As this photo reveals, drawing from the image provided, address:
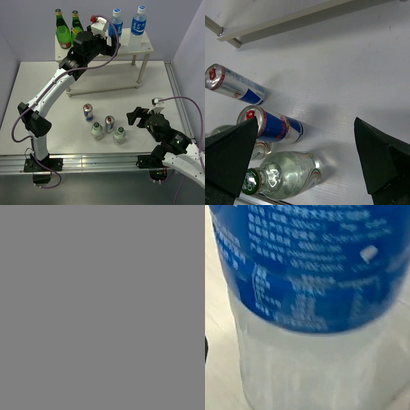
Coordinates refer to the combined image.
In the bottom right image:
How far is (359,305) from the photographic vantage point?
118mm

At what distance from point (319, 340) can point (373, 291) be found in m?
0.028

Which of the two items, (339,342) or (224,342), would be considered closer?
(339,342)

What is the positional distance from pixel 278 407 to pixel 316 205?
13.0cm

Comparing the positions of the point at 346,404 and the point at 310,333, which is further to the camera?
the point at 346,404

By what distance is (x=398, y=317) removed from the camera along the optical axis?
0.250 m

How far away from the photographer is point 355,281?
0.355ft

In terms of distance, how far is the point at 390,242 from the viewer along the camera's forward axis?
4.06 inches

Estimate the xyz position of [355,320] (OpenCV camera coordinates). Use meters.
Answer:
(0.014, 0.004, 0.123)

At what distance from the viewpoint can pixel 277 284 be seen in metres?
0.113

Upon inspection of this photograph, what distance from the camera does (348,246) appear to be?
0.098 metres

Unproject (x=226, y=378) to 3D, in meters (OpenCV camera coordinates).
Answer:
(-0.042, 0.037, 0.223)

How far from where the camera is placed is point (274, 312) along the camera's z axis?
123mm

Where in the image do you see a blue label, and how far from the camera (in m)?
(319, 227), 0.094 m

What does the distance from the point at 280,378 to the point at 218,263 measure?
12.3cm

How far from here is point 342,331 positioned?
126 mm

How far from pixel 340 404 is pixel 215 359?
7.5cm
